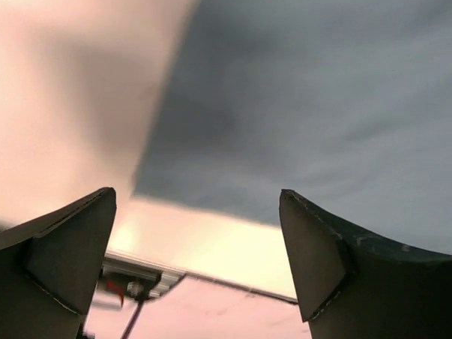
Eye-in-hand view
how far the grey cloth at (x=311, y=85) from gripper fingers Roughly 9.6 cm.
